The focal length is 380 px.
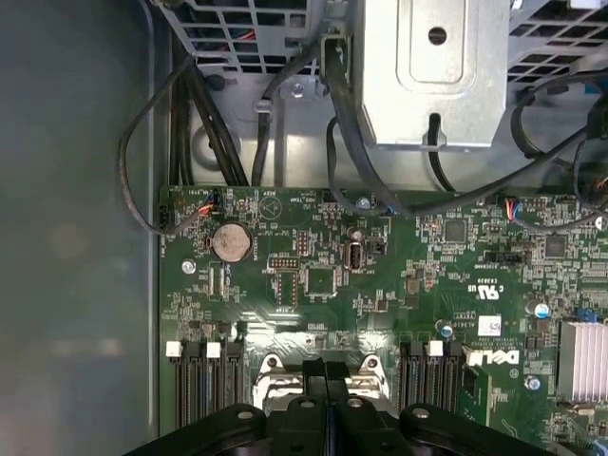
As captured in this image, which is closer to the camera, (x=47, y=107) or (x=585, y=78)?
(x=47, y=107)

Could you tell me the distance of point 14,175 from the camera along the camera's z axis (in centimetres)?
10.1

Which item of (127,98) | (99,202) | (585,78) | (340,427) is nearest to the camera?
(340,427)

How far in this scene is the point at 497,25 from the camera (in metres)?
0.124

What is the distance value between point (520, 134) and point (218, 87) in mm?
170

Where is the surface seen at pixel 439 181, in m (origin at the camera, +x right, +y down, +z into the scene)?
(0.080, -0.030, 0.221)

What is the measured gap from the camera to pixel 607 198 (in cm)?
20.5

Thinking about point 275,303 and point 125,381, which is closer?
point 125,381

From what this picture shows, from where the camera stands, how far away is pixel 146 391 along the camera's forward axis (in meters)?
0.200

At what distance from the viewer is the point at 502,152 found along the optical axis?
22.3cm

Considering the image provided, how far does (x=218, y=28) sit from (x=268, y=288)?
0.130 m

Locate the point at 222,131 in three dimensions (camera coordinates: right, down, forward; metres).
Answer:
(-0.046, -0.057, 0.212)

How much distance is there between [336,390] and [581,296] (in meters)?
0.174

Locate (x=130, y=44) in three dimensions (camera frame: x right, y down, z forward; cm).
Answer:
(-7.9, -8.6, 17.0)

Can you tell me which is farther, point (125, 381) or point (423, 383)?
point (423, 383)

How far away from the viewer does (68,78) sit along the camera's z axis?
0.124 metres

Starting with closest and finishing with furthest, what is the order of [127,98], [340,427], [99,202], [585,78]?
[340,427] < [99,202] < [127,98] < [585,78]

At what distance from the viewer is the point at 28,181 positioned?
107 millimetres

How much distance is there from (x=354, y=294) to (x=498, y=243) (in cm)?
8.7

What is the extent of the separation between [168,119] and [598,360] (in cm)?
28.1

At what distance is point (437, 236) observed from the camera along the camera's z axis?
0.211 meters

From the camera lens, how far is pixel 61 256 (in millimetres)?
123

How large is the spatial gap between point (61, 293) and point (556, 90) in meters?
0.271
